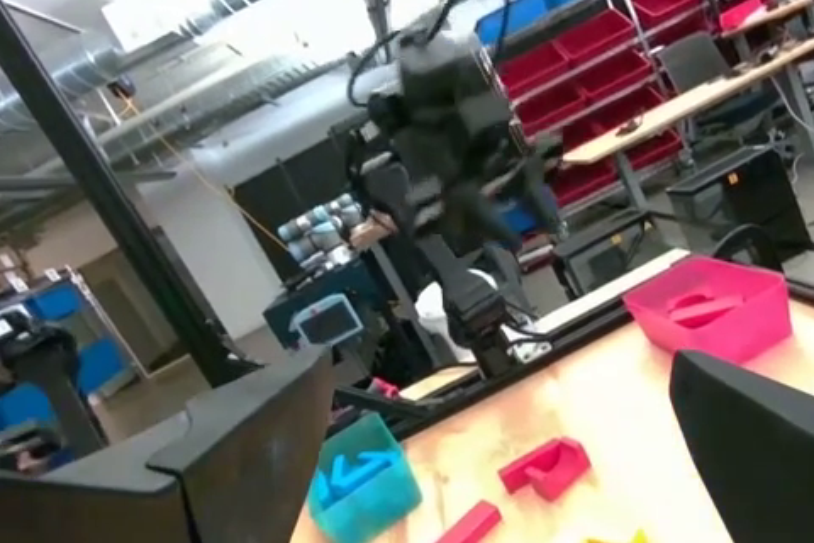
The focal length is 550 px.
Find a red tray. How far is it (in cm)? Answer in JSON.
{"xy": [607, 29], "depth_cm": 458.2}
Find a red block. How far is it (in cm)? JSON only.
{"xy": [460, 540], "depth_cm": 54.1}
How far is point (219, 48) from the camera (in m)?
4.493
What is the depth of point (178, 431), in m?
0.066
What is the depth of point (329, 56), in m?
5.008
